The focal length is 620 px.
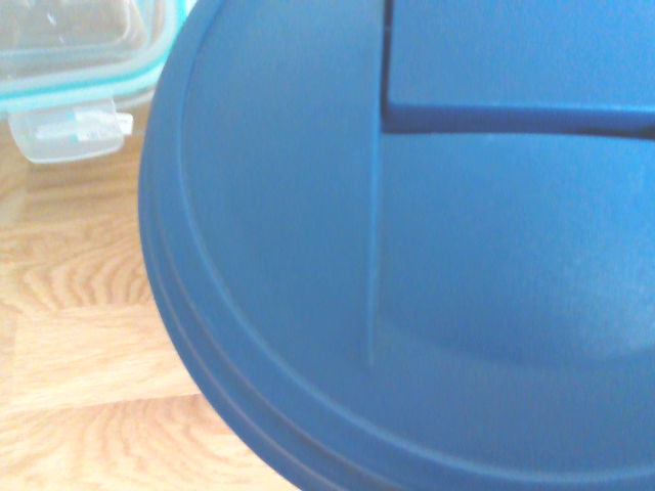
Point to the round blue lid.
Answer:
(430,266)

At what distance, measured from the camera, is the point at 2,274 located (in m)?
0.328

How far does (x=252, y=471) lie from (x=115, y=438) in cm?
6.8

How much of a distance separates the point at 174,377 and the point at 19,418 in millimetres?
76

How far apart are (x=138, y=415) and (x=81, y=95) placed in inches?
6.03

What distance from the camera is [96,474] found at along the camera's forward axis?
0.295 meters

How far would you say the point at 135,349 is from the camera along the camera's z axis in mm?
314

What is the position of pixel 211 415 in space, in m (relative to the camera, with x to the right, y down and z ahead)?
(-0.057, 0.085, 0.303)

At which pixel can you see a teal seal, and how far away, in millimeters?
[72,86], 278 millimeters

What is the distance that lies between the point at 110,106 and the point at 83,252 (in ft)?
0.283

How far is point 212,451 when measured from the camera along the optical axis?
0.298 metres

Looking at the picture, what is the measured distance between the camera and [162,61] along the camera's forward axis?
0.924ft

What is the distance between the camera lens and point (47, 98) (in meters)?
0.279

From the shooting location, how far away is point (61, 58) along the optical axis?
0.291 metres

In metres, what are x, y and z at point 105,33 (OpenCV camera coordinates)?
(-0.107, -0.099, 0.300)

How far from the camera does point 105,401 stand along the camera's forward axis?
1.003 ft
